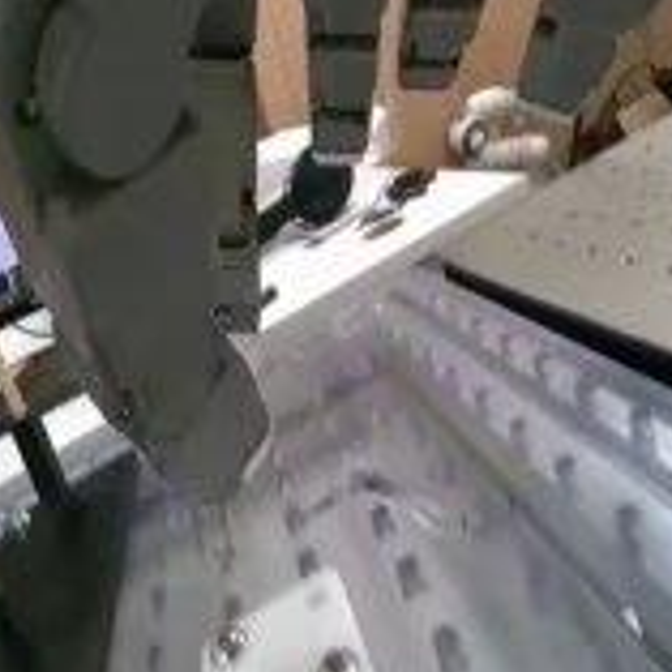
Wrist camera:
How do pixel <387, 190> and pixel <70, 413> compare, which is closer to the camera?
Pixel <70, 413>.
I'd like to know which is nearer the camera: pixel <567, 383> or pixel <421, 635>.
Pixel <421, 635>.
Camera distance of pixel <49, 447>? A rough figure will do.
About 27 cm.
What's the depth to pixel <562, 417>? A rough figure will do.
About 19 cm.
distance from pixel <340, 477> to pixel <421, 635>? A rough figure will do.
About 7 cm.
